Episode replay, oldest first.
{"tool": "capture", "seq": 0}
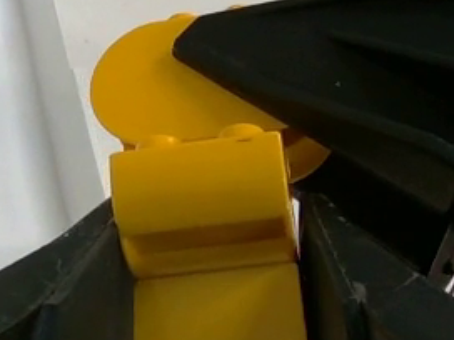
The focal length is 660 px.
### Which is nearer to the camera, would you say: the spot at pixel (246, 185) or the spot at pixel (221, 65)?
spot at pixel (246, 185)

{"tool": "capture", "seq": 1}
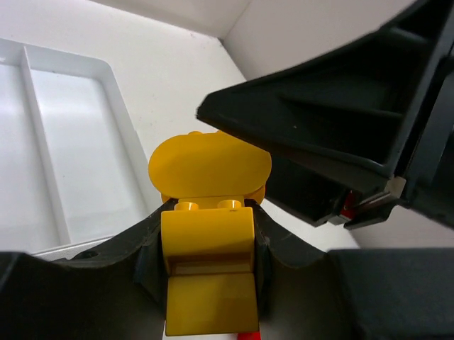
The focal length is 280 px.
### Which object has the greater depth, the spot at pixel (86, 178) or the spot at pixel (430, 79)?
spot at pixel (86, 178)

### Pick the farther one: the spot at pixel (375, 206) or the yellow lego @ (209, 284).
spot at pixel (375, 206)

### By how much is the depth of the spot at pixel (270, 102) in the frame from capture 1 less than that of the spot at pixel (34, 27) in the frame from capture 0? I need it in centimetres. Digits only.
28

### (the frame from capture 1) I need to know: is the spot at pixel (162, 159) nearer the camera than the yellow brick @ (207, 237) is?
No.

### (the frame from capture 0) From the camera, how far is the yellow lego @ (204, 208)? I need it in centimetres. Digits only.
12

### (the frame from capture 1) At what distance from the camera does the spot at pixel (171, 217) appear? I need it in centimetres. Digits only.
11

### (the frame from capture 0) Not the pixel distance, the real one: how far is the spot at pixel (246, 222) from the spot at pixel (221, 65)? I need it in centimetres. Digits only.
5

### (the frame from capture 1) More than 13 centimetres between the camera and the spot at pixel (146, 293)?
No.

